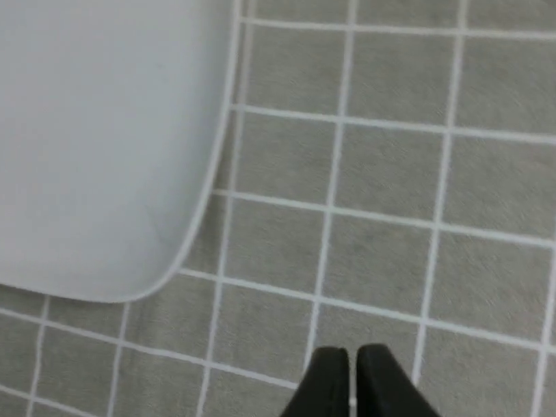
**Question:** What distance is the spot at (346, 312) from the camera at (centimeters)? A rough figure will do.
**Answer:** 27 cm

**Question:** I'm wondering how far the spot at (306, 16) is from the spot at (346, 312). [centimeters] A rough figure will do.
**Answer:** 14 cm

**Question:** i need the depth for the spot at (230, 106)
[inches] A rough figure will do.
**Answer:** 12 in

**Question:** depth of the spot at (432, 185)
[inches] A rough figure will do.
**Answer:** 10 in

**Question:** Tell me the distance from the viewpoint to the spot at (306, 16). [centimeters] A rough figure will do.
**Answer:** 29 cm

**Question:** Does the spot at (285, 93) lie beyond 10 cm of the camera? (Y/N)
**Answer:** Y

